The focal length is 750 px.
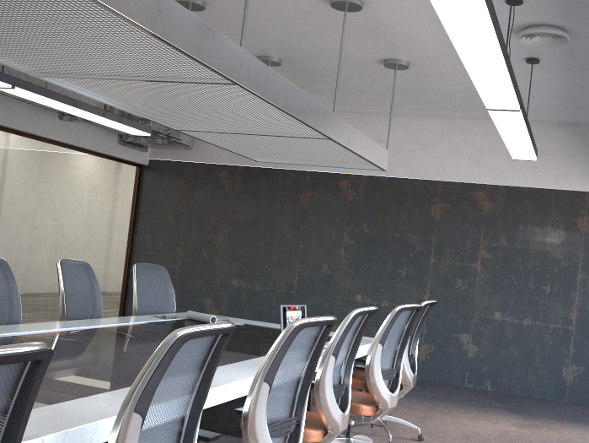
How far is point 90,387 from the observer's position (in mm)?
3243

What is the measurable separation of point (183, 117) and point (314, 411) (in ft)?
9.65

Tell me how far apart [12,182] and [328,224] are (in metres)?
3.89

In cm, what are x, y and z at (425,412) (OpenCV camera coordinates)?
(130, 188, 726)

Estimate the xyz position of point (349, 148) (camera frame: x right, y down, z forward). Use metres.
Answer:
(0.44, -0.58, 6.01)

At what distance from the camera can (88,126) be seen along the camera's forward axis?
31.9 feet

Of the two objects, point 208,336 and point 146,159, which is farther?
point 146,159

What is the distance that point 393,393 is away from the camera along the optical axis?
5.01 metres

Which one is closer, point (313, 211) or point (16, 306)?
point (16, 306)

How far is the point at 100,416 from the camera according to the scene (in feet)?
8.99

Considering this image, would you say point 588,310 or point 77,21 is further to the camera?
point 588,310

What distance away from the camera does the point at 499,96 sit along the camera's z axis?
4.30 metres

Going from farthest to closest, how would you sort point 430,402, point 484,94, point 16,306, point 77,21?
point 430,402
point 16,306
point 484,94
point 77,21

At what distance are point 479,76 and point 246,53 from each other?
1.27 metres

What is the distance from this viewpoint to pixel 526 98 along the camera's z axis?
26.1 feet

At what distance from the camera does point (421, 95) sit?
27.8 ft

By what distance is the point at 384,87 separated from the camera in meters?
8.28

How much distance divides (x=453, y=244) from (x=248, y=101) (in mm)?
5301

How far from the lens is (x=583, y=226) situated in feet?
28.9

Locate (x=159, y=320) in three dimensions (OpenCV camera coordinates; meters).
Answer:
(-1.09, 0.80, 6.14)

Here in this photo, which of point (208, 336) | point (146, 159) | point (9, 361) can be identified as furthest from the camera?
point (146, 159)

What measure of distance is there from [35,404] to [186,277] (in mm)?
7856

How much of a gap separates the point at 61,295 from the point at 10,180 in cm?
335
